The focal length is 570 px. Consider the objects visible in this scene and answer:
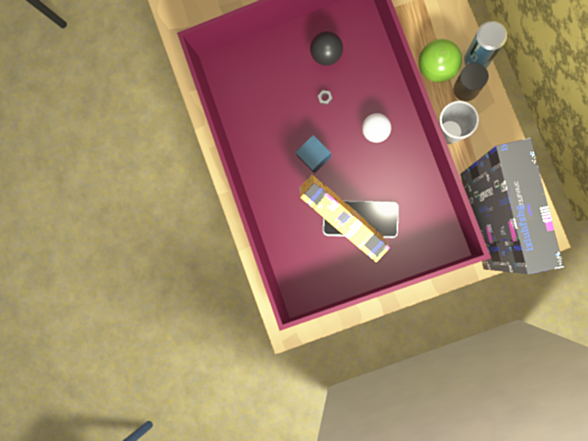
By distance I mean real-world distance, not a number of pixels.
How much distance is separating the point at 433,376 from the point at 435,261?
502 millimetres

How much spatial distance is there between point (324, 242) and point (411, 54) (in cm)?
39.6

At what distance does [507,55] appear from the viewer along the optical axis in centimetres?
186.3

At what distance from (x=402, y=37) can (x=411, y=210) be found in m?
0.33

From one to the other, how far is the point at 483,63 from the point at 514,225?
0.40 metres

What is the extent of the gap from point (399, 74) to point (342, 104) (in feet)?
0.42

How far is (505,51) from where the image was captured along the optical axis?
6.124 ft

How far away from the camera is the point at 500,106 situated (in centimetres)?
114.9

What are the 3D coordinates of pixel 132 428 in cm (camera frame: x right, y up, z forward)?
(-54.1, -69.8, 192.5)

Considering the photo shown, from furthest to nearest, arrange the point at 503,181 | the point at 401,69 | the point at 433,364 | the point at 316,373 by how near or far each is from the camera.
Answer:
1. the point at 316,373
2. the point at 433,364
3. the point at 401,69
4. the point at 503,181

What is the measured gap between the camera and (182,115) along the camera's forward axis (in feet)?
6.48

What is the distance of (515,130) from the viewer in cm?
114.3

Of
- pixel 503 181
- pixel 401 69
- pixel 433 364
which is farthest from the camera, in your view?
pixel 433 364

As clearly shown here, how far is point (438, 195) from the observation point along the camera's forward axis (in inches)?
45.17

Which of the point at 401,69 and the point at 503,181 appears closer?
the point at 503,181

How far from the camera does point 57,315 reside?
197.8cm

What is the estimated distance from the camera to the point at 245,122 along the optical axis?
1.20 metres

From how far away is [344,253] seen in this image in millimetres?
1161

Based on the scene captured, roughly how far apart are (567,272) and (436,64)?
103.2 cm

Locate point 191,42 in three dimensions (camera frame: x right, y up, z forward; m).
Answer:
(-0.205, 0.355, 1.146)

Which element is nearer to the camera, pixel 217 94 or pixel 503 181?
pixel 503 181

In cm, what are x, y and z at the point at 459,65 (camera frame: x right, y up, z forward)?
(32.0, 29.9, 110.8)

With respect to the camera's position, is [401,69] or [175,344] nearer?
[401,69]
